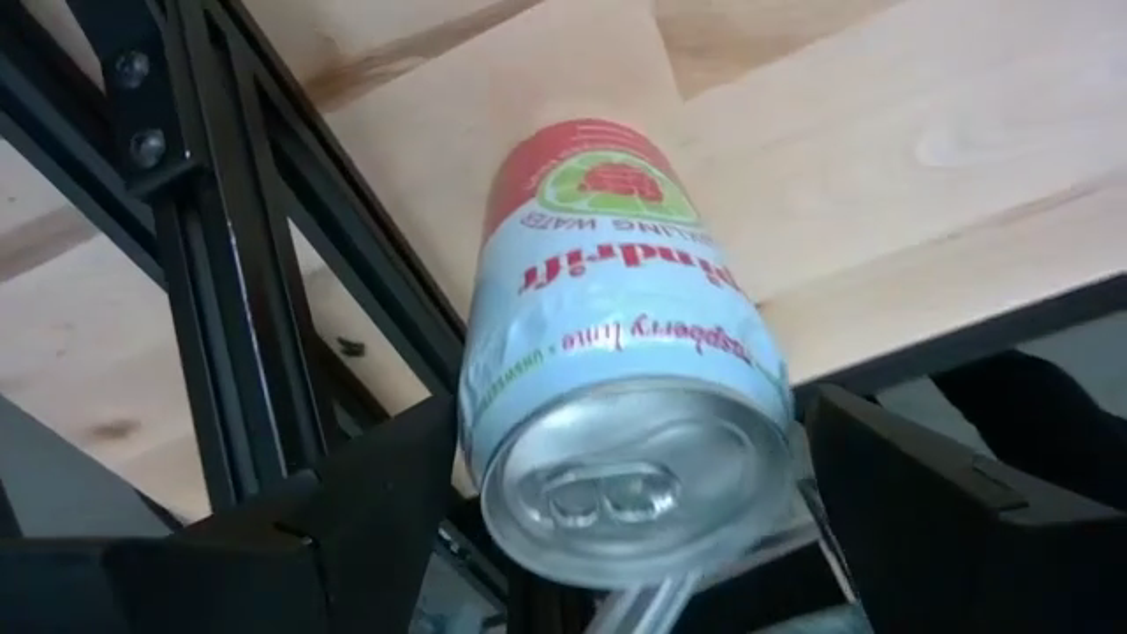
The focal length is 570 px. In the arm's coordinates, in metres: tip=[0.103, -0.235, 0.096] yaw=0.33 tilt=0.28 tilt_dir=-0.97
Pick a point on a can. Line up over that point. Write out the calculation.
Can: at (606, 381)
Spot straight below the gripper: (619, 421)
Error right in the image ≈ -0.005 m
Error up in the image ≈ 0.020 m
Image right, in the arm's axes = (cos(yaw), sin(yaw)) = (cos(0.33), sin(0.33)) = (0.946, 0.324)
Image up, in the arm's axes = (-sin(yaw), cos(yaw)) = (-0.324, 0.946)
Move = error right × image right + error up × image up = -0.005 × (0.946, 0.324) + 0.020 × (-0.324, 0.946) = (-0.011, 0.017) m
Target = tip + move = (0.103, -0.235) + (-0.011, 0.017) = (0.092, -0.218) m
Distance to move = √((-0.011)² + 0.017²) = 0.02025 m
Lined up to begin with (within 0.02 m)? 0.02025 ≥ 0.02, so no
